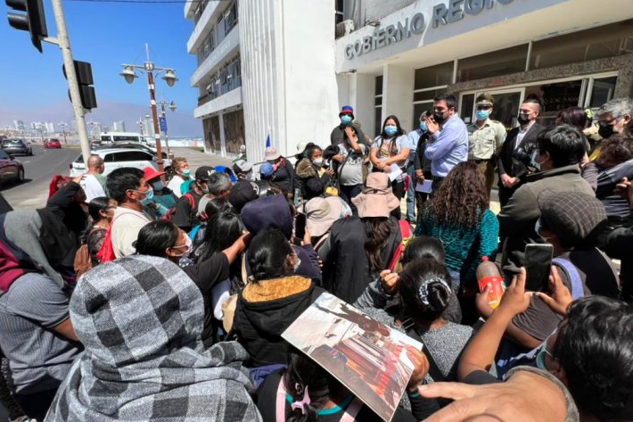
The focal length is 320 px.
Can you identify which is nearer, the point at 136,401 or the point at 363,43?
the point at 136,401

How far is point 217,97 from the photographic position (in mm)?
25056

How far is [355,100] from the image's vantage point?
11.3 m

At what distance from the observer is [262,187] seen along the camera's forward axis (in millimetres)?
4876

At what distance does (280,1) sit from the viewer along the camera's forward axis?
10795 mm

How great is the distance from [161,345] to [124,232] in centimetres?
189

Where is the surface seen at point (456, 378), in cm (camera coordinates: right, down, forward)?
(60, 71, 131)

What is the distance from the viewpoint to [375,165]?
467 centimetres

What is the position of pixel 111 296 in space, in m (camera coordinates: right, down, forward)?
(-0.69, 0.29, 1.13)

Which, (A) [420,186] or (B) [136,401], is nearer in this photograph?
(B) [136,401]

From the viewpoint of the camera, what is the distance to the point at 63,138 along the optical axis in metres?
78.0

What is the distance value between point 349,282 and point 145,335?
154 centimetres

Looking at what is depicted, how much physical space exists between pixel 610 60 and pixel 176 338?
770 cm

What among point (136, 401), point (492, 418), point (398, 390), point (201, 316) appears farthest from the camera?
point (201, 316)

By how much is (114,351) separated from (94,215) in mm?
2619

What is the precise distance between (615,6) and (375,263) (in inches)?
241

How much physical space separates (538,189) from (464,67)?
7523 mm

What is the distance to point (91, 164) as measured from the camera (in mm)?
5434

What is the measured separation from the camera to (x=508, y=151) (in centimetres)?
400

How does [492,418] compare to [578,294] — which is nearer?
[492,418]

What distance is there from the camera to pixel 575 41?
5861 mm

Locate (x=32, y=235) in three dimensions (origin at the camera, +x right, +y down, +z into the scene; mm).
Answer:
(-1697, 152, 2025)

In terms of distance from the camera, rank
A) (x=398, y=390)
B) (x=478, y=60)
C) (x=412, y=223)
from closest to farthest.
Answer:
1. (x=398, y=390)
2. (x=412, y=223)
3. (x=478, y=60)
